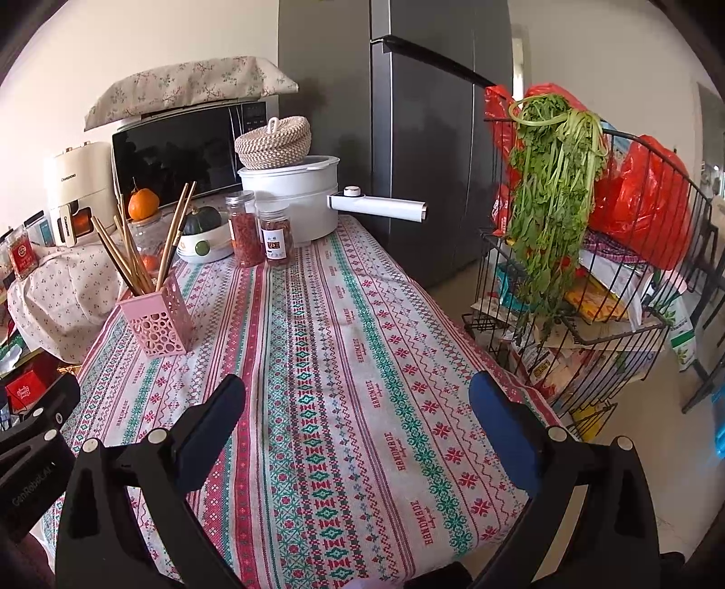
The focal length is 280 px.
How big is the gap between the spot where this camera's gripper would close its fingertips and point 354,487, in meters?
0.137

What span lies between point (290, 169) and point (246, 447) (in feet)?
1.615

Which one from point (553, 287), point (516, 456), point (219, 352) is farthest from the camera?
point (219, 352)

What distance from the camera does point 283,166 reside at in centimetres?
53.6

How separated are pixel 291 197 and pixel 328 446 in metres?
0.481

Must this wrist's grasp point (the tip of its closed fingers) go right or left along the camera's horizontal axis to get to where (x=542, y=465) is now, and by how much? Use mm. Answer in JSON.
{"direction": "right", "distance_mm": 49}

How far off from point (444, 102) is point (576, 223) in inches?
28.40

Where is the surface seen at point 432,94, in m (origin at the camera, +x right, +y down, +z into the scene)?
(0.212, -0.585, 0.619)

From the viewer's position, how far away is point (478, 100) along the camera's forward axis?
2.485ft

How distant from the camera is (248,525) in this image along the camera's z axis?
0.158 meters

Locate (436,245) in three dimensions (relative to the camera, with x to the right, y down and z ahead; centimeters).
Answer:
(27.0, -18.6, 92.6)

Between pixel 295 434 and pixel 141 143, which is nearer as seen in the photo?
pixel 295 434

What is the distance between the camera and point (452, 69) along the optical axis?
619 mm

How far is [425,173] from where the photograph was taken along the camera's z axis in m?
0.739

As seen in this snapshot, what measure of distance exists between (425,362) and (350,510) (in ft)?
0.634

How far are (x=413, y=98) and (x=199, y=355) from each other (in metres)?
0.755

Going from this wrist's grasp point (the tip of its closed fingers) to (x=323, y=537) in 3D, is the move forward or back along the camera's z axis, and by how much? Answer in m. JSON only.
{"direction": "forward", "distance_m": 0.026}

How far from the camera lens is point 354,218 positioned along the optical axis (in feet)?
2.576

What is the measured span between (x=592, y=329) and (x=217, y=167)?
89.1 centimetres

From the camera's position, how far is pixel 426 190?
775 millimetres

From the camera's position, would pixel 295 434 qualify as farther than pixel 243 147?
No

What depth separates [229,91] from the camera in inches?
21.37

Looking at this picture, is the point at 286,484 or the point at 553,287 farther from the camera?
the point at 553,287

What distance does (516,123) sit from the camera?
18.1 cm

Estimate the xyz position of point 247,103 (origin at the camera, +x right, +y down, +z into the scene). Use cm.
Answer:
(-31.6, -56.0, 61.1)

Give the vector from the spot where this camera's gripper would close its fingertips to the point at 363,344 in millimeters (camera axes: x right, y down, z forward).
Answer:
(6, 21, 230)

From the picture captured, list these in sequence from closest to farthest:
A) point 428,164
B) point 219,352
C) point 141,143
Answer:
point 219,352, point 141,143, point 428,164
